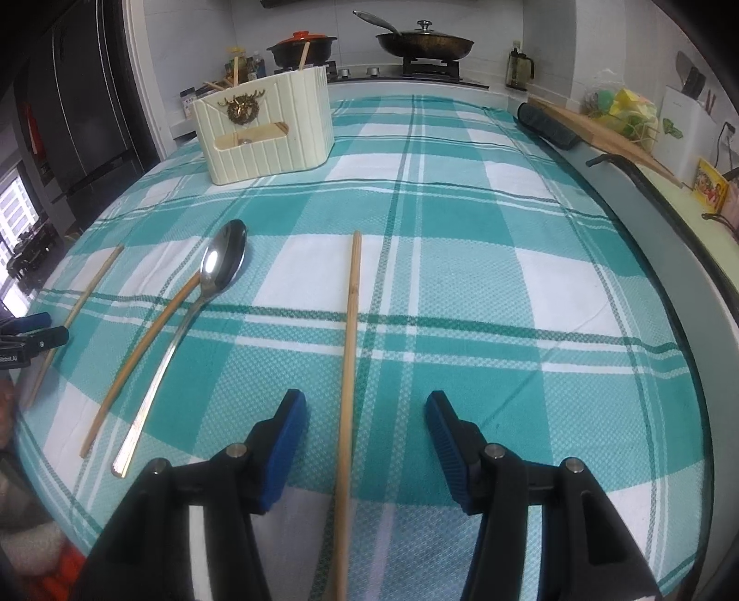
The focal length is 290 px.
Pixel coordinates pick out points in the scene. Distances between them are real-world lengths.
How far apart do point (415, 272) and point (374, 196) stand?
0.11 m

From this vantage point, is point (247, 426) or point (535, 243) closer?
point (247, 426)

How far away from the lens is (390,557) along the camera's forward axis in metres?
0.09

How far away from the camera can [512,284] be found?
0.550ft

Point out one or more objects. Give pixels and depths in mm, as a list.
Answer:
- bench (485, 287): 167 mm
- cream utensil holder (268, 130): 250 mm
- spoon (222, 261): 180 mm
- chopstick (350, 352): 145 mm

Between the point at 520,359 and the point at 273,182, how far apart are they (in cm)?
29.8

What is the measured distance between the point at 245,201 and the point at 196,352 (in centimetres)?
18.1

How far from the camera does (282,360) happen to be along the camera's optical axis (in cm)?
14.6

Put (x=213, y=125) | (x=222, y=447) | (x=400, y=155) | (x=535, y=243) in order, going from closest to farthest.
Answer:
(x=222, y=447) < (x=535, y=243) < (x=213, y=125) < (x=400, y=155)

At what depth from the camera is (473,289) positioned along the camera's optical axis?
0.17 metres

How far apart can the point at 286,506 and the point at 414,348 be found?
100mm

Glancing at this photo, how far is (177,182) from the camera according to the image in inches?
13.69

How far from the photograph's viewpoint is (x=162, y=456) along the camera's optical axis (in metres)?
0.11

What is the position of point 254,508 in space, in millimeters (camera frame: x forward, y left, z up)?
(61, 30, -52)

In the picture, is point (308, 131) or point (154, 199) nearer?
point (308, 131)

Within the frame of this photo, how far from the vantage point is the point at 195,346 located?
155 mm

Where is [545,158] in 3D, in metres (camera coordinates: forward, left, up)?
(0.326, -0.284, 0.253)

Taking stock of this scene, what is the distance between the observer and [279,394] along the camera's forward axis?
0.442 ft
